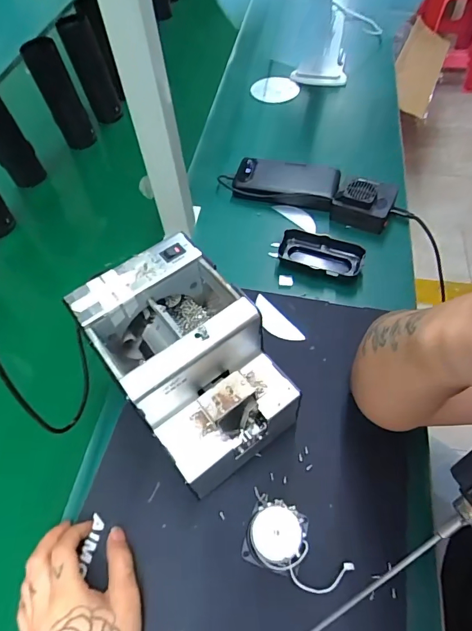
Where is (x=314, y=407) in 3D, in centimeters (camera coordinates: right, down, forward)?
(8.5, 9.9, 44.1)

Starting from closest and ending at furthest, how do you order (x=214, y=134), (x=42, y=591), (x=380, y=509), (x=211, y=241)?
(x=42, y=591) < (x=380, y=509) < (x=211, y=241) < (x=214, y=134)

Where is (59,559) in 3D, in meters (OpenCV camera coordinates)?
(-0.144, 0.198, 0.335)

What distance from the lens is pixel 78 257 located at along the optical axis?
30.84 inches

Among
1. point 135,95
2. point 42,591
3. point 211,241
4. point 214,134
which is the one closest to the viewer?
point 42,591

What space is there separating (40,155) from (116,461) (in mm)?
578

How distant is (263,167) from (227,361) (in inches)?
15.95

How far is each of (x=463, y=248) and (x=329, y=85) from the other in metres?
1.181

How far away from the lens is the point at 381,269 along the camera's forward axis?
601 mm

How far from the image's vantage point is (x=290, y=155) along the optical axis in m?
0.750

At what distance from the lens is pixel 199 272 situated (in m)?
0.391

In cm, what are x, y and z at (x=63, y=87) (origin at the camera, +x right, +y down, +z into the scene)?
(-29.5, -38.8, 70.2)

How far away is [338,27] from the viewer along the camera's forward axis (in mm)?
825

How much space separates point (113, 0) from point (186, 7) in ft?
3.392

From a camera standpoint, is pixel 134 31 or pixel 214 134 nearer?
pixel 134 31

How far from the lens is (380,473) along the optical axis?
1.312 ft

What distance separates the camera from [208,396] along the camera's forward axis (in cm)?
34.5

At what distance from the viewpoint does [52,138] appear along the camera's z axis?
0.733 meters

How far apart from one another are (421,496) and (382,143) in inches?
24.09

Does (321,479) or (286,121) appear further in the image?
(286,121)

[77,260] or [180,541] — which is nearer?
[180,541]

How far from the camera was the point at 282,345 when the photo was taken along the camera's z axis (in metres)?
0.488

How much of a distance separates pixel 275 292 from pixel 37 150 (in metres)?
0.510
